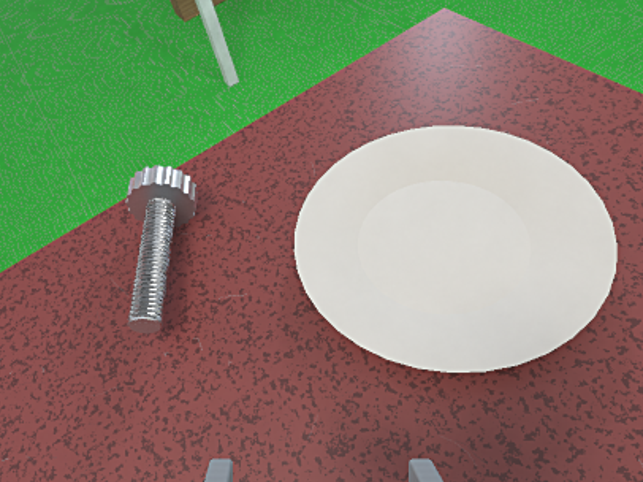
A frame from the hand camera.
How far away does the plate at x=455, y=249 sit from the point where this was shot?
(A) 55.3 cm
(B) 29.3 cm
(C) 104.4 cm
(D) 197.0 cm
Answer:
B
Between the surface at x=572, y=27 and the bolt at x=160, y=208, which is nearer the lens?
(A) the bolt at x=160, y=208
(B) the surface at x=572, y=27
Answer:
A
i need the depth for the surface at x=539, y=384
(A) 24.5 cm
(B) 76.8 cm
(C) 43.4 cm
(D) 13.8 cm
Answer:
A
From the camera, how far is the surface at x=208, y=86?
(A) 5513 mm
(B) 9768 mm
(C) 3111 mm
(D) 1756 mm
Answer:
D
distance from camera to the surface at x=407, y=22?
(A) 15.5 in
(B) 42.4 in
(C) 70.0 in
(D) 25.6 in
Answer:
C
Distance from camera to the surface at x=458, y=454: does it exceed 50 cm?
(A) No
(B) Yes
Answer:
A
